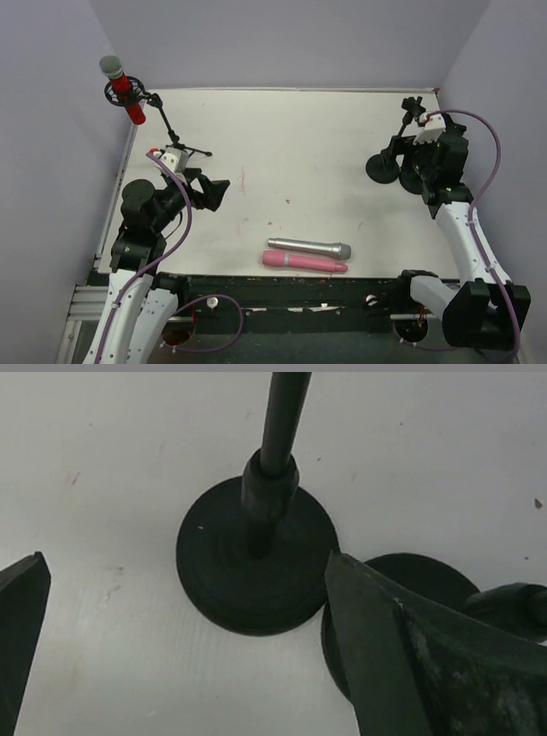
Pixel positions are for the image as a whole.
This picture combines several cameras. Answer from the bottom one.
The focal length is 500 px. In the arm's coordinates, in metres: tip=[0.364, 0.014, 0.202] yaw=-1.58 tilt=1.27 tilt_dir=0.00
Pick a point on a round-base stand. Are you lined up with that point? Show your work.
Round-base stand: at (235, 562)
Going straight down, the gripper lands at: (204, 644)
Error right in the picture: about 0.022 m
Error up in the picture: about 0.050 m
Picture right, in the arm's axes = (cos(yaw), sin(yaw)) = (cos(-1.58), sin(-1.58)) = (-0.009, -1.000)
Picture up, in the arm's axes = (-sin(yaw), cos(yaw)) = (1.000, -0.009)
Move = error right * picture right + error up * picture up = 0.022 * (-0.009, -1.000) + 0.050 * (1.000, -0.009) = (0.050, -0.022) m
Goal = tip + move = (0.364, 0.014) + (0.050, -0.022) = (0.414, -0.008) m
Distance to move = sqrt(0.050^2 + (-0.022)^2) = 0.055 m
Lined up (within 0.02 m)? 0.055 >= 0.02, so no
